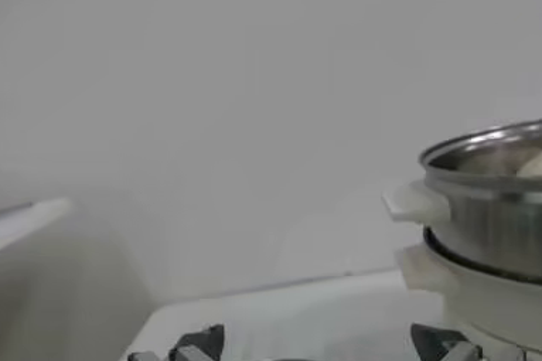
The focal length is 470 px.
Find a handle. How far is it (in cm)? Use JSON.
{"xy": [413, 204], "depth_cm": 37.2}
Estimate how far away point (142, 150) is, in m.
0.705
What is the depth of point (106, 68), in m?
0.674
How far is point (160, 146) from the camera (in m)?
0.703
